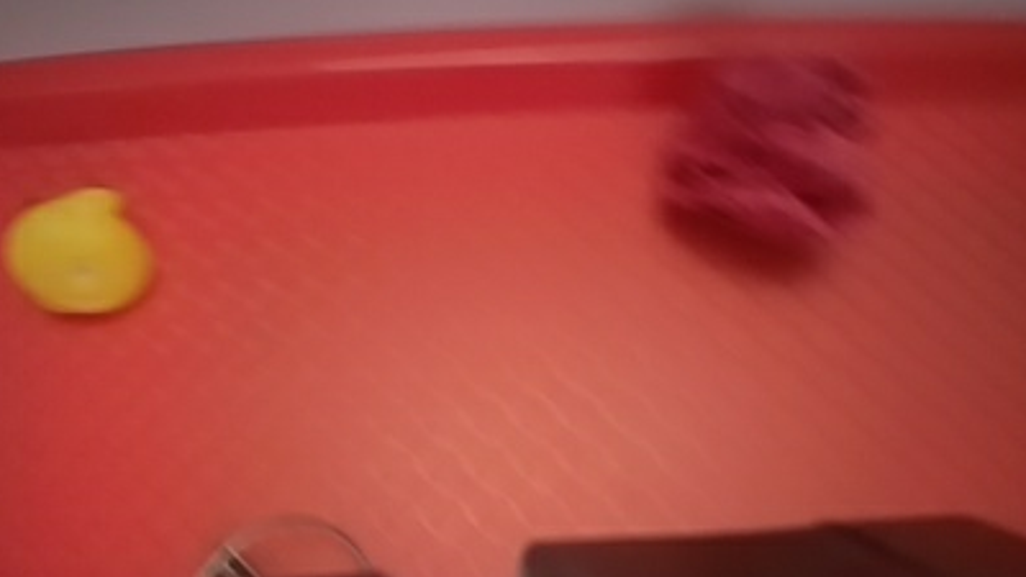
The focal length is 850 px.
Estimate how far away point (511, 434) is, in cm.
20.8
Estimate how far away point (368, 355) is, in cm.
21.3
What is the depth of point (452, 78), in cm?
22.4
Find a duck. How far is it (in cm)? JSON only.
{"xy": [80, 252], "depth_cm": 21.1}
